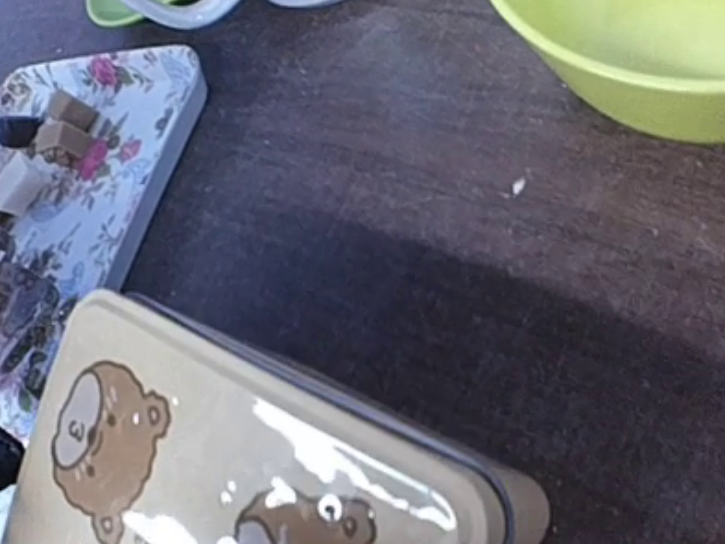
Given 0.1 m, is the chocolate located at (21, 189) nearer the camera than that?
No.
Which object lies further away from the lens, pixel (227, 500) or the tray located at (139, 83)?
tray located at (139, 83)
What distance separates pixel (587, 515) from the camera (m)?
0.139
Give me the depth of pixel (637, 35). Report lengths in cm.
17.0
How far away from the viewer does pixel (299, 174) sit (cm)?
22.2
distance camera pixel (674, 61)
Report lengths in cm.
16.2
